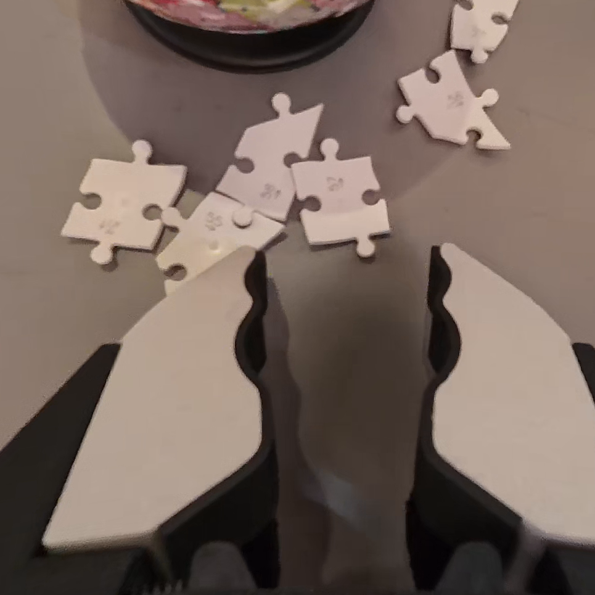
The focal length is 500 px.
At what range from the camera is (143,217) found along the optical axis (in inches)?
6.20

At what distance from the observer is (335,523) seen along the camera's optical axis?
0.145m

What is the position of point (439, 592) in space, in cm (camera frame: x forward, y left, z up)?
(5.1, -1.5, -3.1)

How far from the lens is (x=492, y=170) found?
0.533 feet

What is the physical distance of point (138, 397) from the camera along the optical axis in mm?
84

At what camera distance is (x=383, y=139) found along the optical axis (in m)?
0.165

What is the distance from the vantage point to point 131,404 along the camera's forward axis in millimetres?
83

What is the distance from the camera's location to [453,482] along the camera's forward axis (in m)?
0.067

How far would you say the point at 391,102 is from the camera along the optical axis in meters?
0.166

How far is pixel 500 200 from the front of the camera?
0.161m
